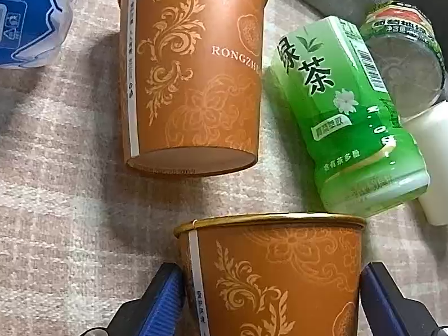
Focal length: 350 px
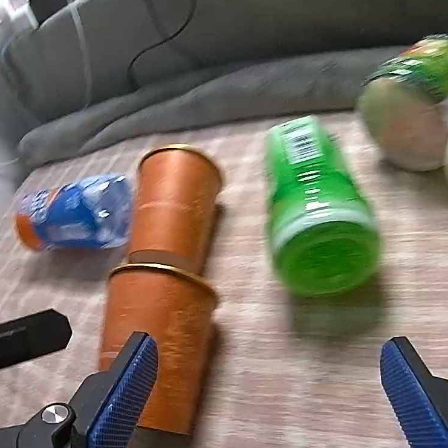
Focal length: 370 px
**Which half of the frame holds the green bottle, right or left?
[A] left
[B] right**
B

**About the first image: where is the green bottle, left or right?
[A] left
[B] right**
B

